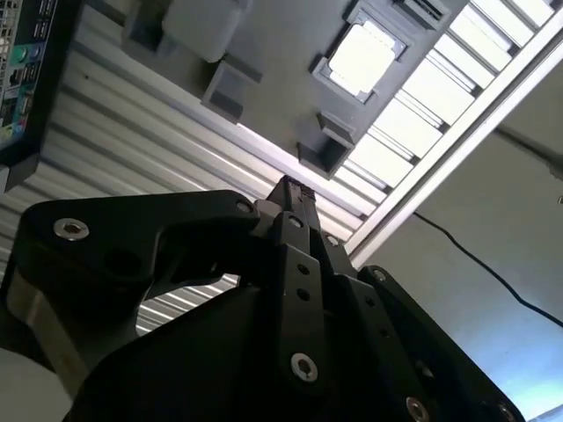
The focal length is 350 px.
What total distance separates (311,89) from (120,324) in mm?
273

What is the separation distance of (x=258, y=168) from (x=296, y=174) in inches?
1.53

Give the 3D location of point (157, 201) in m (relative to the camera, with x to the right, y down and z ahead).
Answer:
(-0.033, -0.002, 0.093)

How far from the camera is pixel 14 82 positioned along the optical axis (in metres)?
0.259

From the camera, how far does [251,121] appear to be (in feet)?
1.051

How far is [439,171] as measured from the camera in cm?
35.0

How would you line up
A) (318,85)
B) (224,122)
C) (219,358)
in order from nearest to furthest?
(219,358) < (318,85) < (224,122)

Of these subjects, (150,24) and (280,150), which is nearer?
(150,24)

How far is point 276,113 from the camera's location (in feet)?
1.036

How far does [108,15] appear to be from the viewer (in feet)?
0.914

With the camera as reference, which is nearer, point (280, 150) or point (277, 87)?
point (277, 87)

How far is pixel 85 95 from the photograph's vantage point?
31.1 centimetres

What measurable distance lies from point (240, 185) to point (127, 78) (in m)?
0.141

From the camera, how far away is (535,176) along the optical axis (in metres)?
0.549

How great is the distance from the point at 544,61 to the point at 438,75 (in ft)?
0.290

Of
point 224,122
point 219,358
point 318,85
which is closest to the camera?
point 219,358

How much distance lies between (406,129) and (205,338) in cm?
31.1

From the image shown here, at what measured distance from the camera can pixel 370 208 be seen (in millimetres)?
375

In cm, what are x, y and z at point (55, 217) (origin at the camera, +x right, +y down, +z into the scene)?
(-4.7, 0.1, 7.2)

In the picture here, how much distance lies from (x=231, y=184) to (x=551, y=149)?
1.564ft

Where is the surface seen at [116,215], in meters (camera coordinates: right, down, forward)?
(-0.038, 0.001, 0.081)

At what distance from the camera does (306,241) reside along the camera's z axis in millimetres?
110

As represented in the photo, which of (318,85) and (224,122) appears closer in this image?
(318,85)
